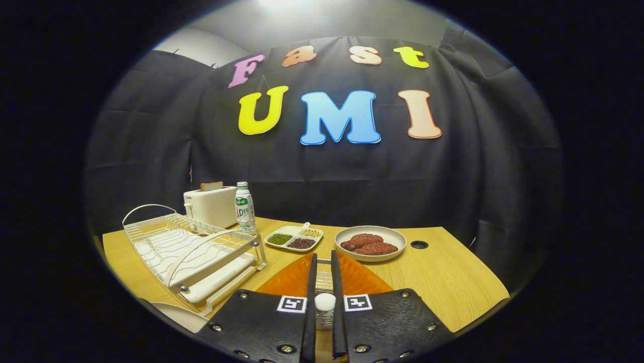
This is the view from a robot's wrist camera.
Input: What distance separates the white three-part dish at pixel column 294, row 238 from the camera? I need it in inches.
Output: about 17.9in
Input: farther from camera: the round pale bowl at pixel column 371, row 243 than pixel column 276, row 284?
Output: yep
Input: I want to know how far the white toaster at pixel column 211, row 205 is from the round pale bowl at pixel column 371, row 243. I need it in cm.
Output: about 50.1cm
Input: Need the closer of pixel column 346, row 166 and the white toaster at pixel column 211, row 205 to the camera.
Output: the white toaster at pixel column 211, row 205
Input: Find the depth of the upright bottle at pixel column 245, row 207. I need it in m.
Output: about 0.464m
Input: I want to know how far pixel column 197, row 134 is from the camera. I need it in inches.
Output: about 31.3in
